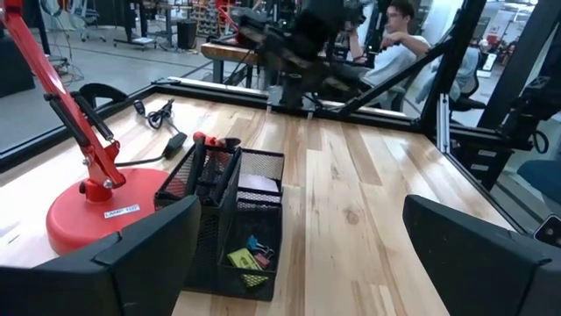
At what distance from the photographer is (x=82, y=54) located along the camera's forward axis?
151.34 inches

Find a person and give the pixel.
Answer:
(399, 35)

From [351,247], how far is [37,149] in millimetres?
487

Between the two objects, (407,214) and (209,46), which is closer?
(407,214)

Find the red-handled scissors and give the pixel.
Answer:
(210, 141)

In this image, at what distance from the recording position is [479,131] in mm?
776

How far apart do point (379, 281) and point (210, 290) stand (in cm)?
17.8

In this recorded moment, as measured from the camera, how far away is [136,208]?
1.041ft

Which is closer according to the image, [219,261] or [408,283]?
[219,261]

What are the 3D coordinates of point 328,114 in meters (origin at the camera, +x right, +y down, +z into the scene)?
(0.123, -0.123, 0.763)

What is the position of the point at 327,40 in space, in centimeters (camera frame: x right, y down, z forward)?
(6.1, -16.1, 38.1)

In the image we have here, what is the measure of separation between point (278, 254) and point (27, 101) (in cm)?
334.2

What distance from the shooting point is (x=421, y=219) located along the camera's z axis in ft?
0.319

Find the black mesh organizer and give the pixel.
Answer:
(232, 231)

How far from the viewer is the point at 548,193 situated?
1.394 metres

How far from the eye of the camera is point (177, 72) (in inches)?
144.16

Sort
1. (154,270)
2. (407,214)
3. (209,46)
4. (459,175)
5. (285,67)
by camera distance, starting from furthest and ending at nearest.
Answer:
(209,46), (459,175), (285,67), (407,214), (154,270)

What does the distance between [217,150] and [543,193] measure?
1.778 metres

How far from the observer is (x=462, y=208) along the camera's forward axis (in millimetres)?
460

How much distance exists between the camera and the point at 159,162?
460 millimetres
